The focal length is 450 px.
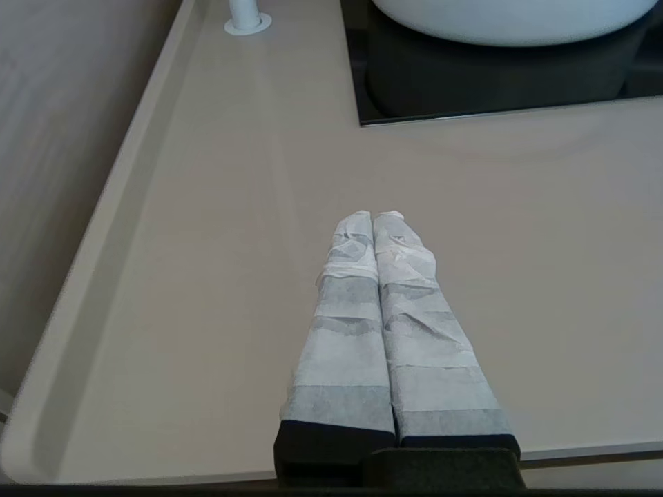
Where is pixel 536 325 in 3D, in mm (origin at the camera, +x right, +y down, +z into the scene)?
(120, 45, 262)

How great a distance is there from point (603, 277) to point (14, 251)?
385mm

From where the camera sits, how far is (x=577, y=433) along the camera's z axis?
221 mm

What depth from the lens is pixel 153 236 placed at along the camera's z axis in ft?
1.10

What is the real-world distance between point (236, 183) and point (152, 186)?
7.1 cm

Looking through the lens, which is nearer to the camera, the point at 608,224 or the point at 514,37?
the point at 608,224

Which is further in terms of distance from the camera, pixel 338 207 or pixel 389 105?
pixel 389 105

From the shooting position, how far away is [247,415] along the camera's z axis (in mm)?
242

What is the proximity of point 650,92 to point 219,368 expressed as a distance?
1.399ft

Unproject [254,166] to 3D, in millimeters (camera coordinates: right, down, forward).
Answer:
(-65, -69, 380)

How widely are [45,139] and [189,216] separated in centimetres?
12.1

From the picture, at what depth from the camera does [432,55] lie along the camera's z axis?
0.47m

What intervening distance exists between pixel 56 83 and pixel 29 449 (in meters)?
0.28

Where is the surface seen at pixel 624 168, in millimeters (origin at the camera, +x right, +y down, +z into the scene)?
(224, -61, 341)

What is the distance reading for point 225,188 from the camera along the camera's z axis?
0.36 meters

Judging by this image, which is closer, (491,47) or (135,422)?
(135,422)

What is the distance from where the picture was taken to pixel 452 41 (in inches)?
18.94

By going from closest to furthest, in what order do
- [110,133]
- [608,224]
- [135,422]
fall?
[135,422], [608,224], [110,133]

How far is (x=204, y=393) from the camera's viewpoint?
252mm

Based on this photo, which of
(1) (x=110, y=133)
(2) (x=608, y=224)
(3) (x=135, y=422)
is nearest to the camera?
(3) (x=135, y=422)

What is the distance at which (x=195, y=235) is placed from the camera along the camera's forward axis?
334 millimetres

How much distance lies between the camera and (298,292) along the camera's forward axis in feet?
0.95

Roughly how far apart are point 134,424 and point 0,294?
13.2cm
